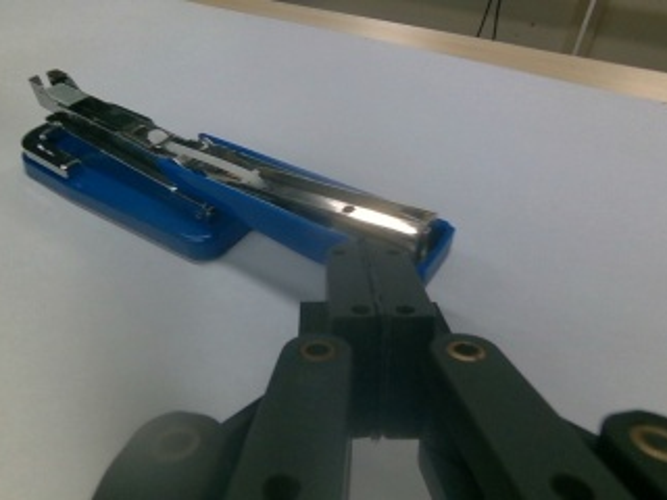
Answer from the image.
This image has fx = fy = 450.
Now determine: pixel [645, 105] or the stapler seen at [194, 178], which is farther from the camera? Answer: pixel [645, 105]
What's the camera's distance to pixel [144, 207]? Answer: about 18.9 cm
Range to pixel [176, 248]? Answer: about 18.2 cm
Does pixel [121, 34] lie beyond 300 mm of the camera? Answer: yes
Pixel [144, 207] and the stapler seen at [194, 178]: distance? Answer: about 3.6 cm
